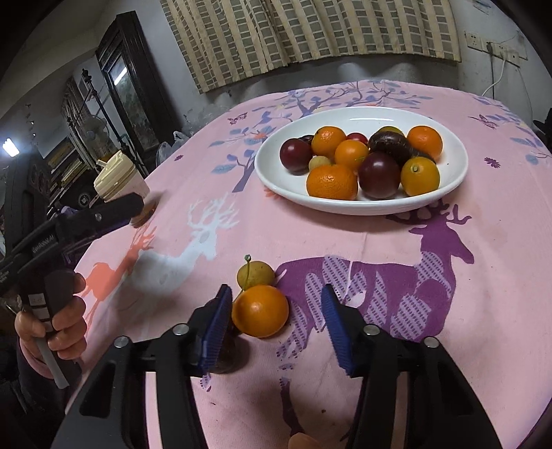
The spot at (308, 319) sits 136 mm from the camera.
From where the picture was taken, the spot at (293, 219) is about 200 mm away.
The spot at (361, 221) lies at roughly 174 mm from the camera.
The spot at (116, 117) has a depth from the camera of 1306 mm.
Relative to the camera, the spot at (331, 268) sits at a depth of 155 mm.
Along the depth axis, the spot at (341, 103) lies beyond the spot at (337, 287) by 228 mm.
